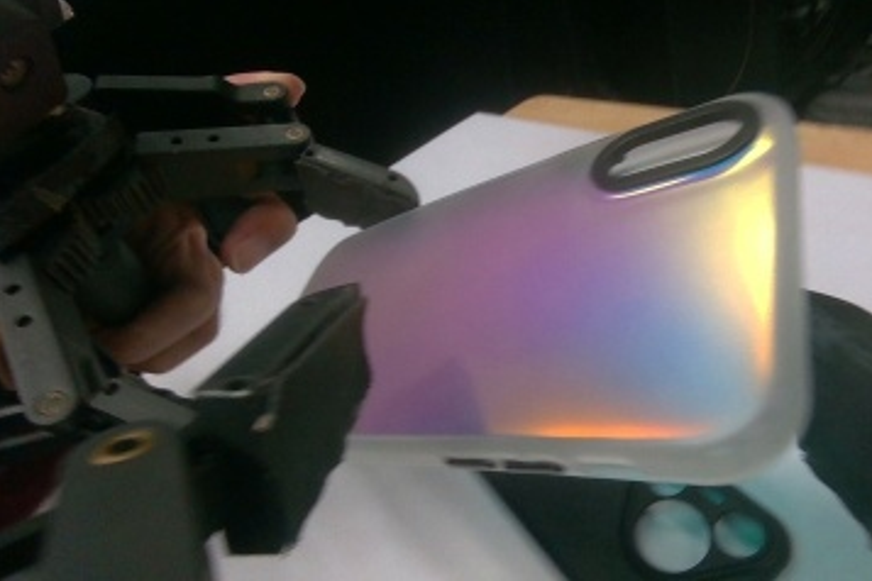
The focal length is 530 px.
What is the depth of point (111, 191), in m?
0.149
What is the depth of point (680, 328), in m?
0.081
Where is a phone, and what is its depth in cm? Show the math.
Position in the image: (680, 533)
Edge pixels: (523, 524), (789, 540)
Size in the image = √((789 − 523)² + (540 − 524)²) = 266 px
Physical size ≈ 10.6 cm
Distance from the camera = focal length × physical size ÷ size in the image = 530 × 10.6 ÷ 266 = 21.1 cm
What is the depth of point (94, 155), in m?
0.146
